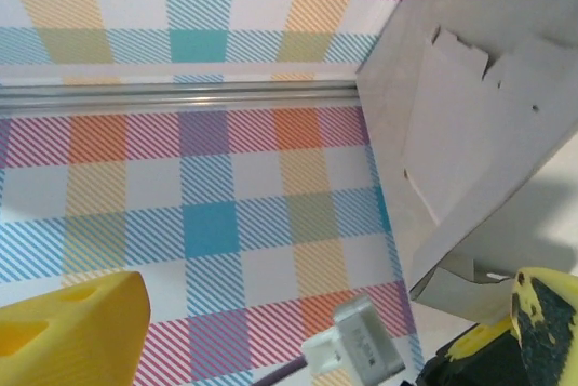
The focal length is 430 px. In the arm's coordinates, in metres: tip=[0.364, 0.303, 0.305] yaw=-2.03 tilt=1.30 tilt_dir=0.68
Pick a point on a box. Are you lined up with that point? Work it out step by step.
Box: at (488, 98)
Spot straight below the gripper: right of the picture
Error right in the picture ~ -0.285 m
Error up in the picture ~ 0.051 m
Picture right, in the arm's axes = (cos(yaw), sin(yaw)) = (cos(-2.03), sin(-2.03)) = (-0.443, -0.896)
Picture up, in the arm's axes = (-sin(yaw), cos(yaw)) = (0.896, -0.443)
Move = error right * picture right + error up * picture up = -0.285 * (-0.443, -0.896) + 0.051 * (0.896, -0.443) = (0.172, 0.233) m
Target = tip + move = (0.364, 0.303) + (0.172, 0.233) = (0.536, 0.536) m
Distance to move = sqrt(0.172**2 + 0.233**2) = 0.290 m
Lined up (within 0.02 m)? 0.290 >= 0.02, so no
